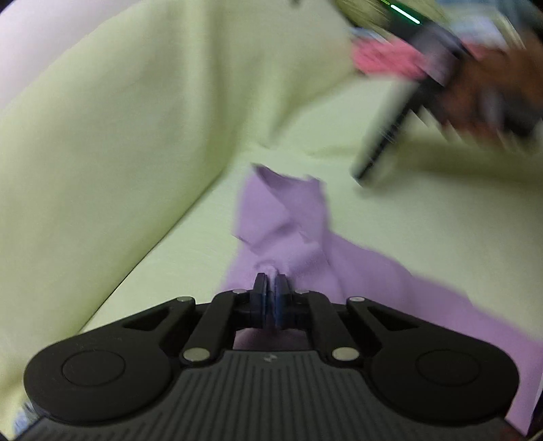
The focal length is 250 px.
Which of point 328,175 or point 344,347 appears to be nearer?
point 344,347

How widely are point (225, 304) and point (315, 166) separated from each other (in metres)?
0.379

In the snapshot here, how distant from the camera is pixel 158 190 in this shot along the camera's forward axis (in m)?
0.414

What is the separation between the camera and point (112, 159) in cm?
34.9

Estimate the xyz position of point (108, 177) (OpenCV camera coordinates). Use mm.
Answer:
(-275, -80, 352)

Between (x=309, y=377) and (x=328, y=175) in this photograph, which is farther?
(x=328, y=175)

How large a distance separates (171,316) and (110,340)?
0.025 meters

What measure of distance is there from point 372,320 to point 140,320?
0.081m

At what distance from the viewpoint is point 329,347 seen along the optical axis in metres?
0.063

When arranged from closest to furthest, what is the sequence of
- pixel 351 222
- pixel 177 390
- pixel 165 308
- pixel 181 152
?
pixel 177 390, pixel 165 308, pixel 351 222, pixel 181 152

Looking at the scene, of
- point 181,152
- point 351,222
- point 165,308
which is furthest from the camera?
point 181,152

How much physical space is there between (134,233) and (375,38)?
0.850 meters

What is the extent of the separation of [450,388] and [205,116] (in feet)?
1.600

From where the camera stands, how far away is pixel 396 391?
0.142ft

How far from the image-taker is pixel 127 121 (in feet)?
1.131

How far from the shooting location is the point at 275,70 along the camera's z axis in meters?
0.484

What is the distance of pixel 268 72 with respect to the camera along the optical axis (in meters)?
0.479

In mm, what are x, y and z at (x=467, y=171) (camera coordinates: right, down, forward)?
(268, -75, 267)

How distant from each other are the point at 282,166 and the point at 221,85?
0.675 feet

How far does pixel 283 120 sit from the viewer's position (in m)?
0.532

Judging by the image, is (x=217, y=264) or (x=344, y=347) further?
(x=217, y=264)

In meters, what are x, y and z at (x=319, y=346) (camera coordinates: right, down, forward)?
(0.013, 0.035, 0.067)

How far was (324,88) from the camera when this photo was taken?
0.567 metres
